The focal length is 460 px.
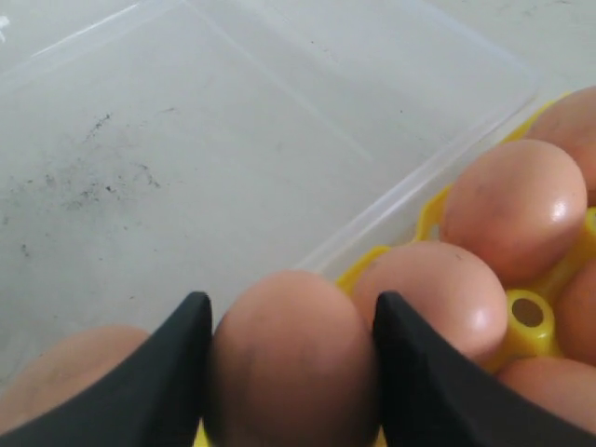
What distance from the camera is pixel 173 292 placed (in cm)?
20.7

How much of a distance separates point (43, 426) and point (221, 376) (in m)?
0.036

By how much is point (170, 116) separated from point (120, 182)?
0.165 feet

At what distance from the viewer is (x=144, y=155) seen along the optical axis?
0.823 ft

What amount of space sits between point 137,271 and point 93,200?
5.0cm

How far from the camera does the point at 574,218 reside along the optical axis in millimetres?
143

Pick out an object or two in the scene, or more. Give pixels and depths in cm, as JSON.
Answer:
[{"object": "brown egg", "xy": [289, 372], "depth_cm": 8.7}]

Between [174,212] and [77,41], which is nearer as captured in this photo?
[174,212]

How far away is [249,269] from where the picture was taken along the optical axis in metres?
0.212

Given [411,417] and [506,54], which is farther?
[506,54]

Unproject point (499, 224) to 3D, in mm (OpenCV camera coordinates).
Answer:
(63, 6, 142)

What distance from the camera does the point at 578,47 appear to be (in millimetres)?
291

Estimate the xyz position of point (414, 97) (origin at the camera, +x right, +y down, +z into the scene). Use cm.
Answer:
(6.9, -6.3, 27.0)

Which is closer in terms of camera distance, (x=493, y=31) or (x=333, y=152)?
(x=333, y=152)

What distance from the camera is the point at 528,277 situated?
14.8 cm

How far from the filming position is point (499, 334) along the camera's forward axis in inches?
4.81

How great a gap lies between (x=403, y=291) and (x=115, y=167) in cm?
18.1

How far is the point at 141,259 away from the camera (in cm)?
21.7
